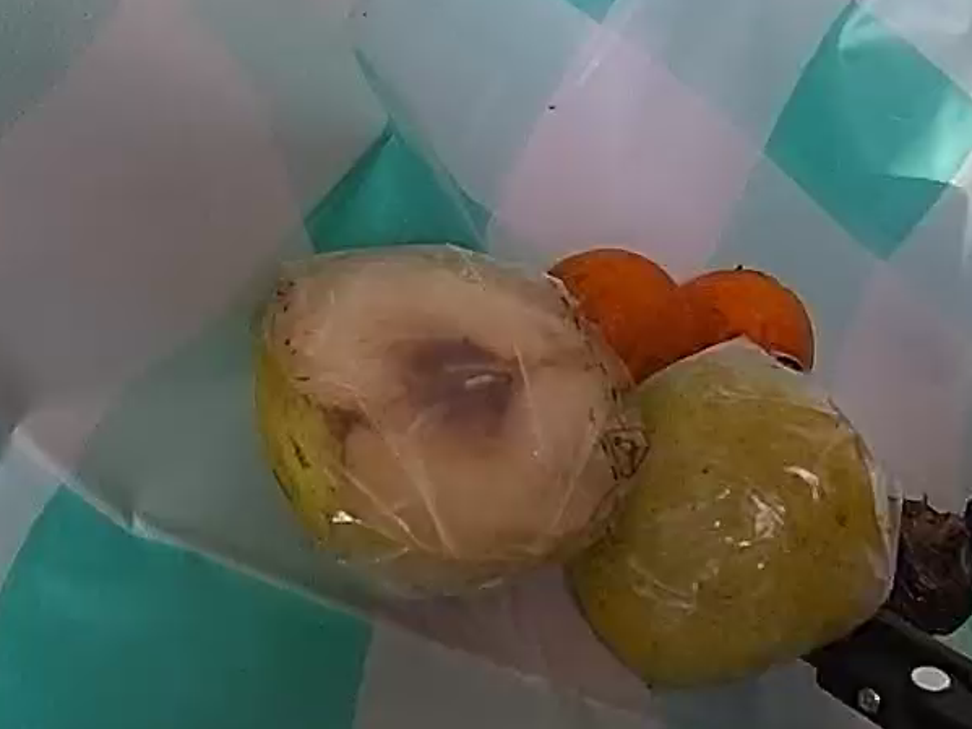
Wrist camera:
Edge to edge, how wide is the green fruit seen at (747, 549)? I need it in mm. around 59 mm
